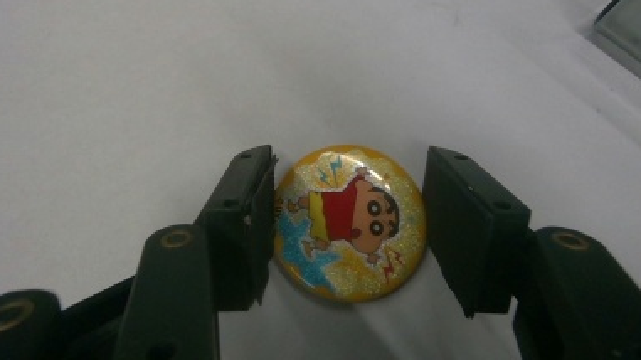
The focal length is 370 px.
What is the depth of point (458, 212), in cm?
7.7
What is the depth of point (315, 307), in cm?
9.7
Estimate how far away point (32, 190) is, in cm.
10.9
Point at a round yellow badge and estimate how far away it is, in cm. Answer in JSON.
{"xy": [349, 224], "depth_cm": 8.7}
